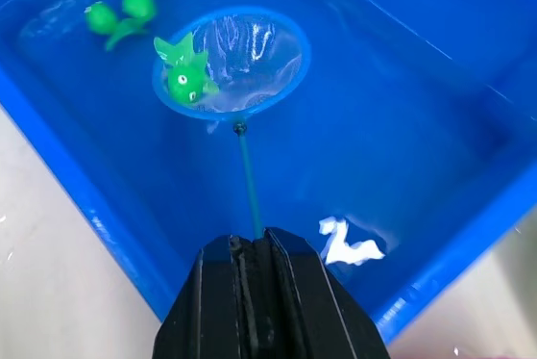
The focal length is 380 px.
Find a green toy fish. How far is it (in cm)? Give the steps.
Pixel: (189, 81)
Endpoints: (179, 42), (197, 100)
Apparent size = √((197 - 179)² + (100 - 42)²) = 61 px
Physical size ≈ 3.0 cm
Depth = focal length · physical size / apparent size = 380 · 3.0 / 61 = 18.7 cm
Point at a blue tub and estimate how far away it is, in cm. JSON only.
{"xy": [425, 60], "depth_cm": 19.9}
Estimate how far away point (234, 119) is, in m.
0.18
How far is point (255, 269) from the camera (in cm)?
7.3
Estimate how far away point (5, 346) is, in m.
0.20
